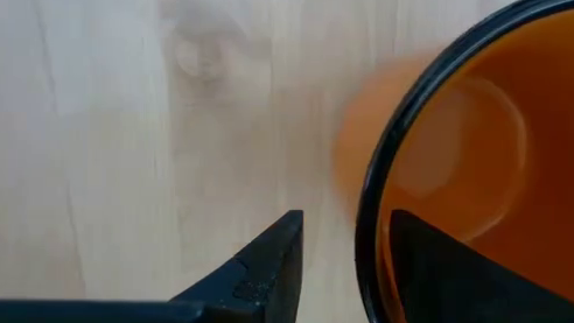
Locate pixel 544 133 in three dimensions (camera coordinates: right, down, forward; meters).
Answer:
(0.108, -0.012, 0.151)

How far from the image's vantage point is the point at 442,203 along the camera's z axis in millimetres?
177

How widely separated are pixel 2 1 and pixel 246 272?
165 millimetres

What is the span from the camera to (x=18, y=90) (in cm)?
16.6

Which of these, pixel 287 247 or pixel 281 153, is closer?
pixel 287 247

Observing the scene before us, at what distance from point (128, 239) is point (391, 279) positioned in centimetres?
13.4

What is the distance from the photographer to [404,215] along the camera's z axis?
98 mm

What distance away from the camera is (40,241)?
18.0cm

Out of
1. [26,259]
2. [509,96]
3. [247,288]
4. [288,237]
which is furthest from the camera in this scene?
[26,259]

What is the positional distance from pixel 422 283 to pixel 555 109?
0.107 metres

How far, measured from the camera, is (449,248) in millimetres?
77

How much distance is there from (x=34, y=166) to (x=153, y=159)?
0.169 feet

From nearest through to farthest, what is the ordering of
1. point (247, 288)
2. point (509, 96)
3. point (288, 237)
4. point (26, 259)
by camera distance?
point (247, 288) < point (288, 237) < point (509, 96) < point (26, 259)

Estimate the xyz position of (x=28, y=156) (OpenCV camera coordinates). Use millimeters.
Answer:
(-113, -2, 172)

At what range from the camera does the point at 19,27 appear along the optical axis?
161 millimetres

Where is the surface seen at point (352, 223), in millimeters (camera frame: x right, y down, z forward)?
(33, 31, 186)

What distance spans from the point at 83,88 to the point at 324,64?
106 mm

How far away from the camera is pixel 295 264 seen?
86 mm

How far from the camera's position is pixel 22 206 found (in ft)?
0.579

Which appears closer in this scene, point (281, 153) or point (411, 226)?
point (411, 226)

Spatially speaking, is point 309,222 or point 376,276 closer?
point 376,276

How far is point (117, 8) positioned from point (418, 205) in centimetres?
16.0

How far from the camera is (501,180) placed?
6.74 inches
